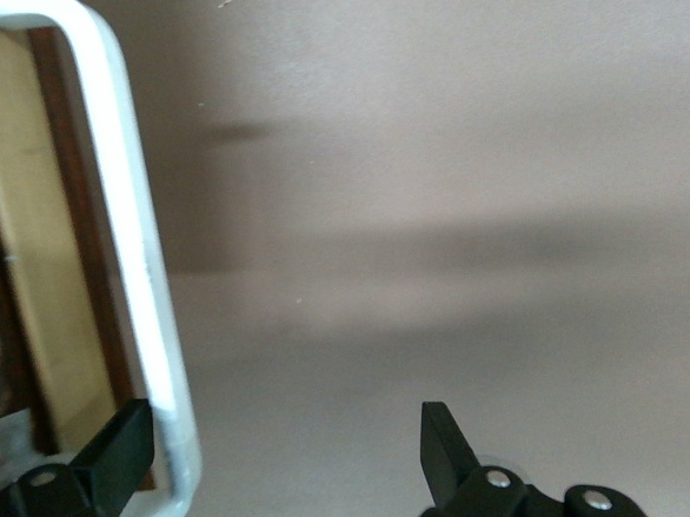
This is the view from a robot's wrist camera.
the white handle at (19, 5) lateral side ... left
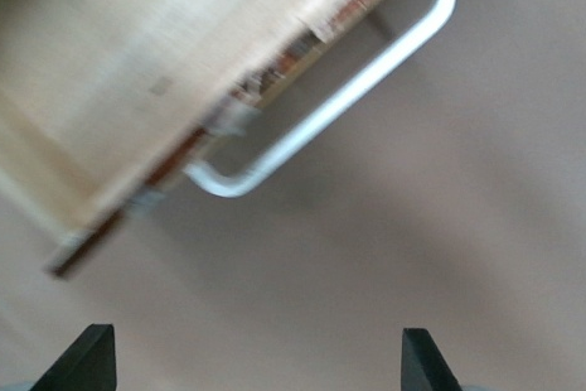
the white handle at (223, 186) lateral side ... left
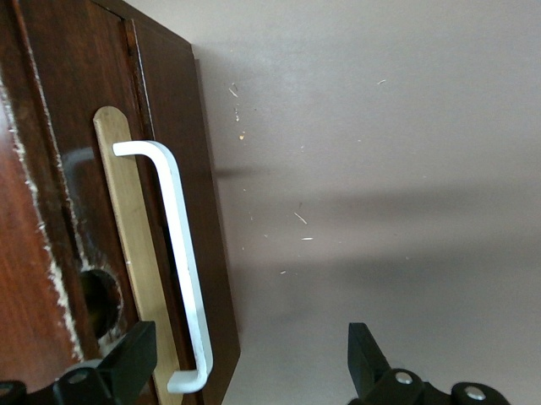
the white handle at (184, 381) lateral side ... left
